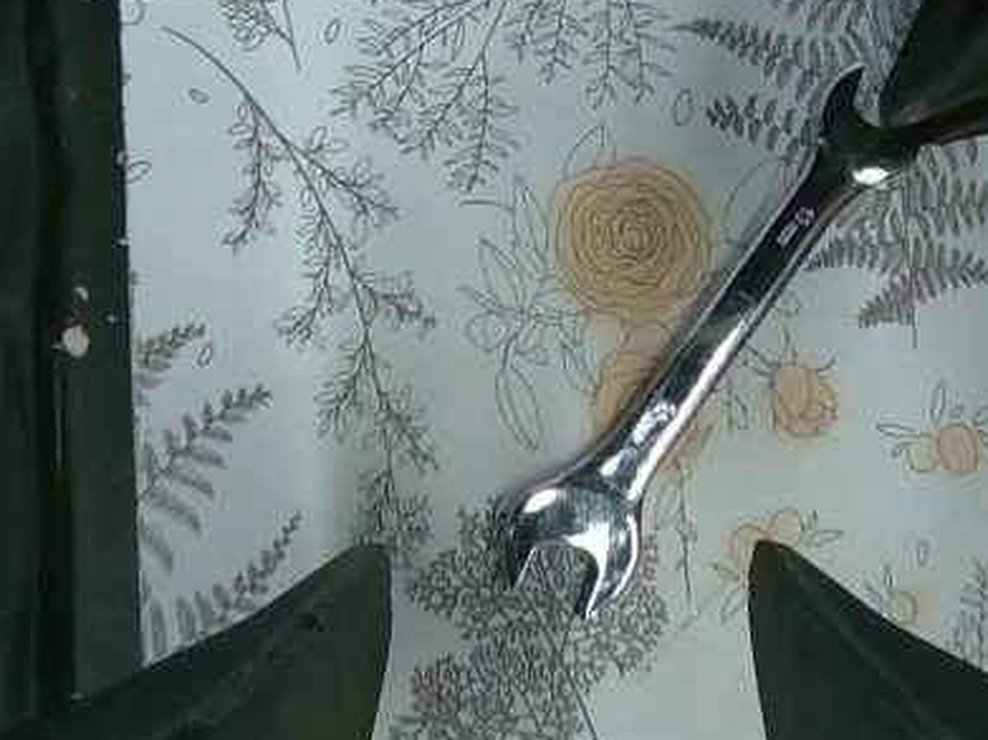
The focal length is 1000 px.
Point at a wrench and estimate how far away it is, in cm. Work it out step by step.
Position in the image: (590, 506)
Endpoints: (566, 547), (885, 133)
Size in the image = √((885 − 566)² + (547 − 133)²) = 523 px
Actual size ≈ 13.0 cm
Distance from the camera = focal length × actual size ÷ size in the image = 1000 × 13.0 ÷ 523 = 24.9 cm
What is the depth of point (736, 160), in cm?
24.4
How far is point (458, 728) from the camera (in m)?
0.224
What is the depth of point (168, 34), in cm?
21.8
